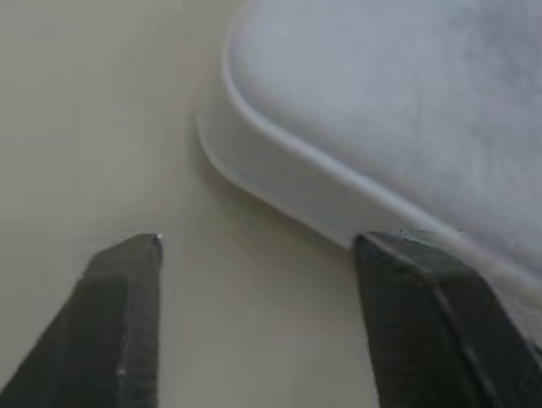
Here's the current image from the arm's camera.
Input: Camera distance of point 397,147? A rough figure will do.
Output: About 113 millimetres from the camera.
Input: How far is point 173,153 from me, looking through this camera? A rough figure will do.
Output: Point 173,153 sits about 127 millimetres away.
Input: i need the depth for point 458,249
A rough figure will do.
Output: The camera is 122 millimetres from point 458,249.
Input: quick q: point 71,175 under 50 millimetres from the cam?
Output: no
Input: Distance of point 316,44 from the lens? A rough figure will do.
Output: About 117 millimetres.
Input: How far away does point 453,47 sit from the point where this was shot? A rough figure will do.
Output: Around 123 millimetres.
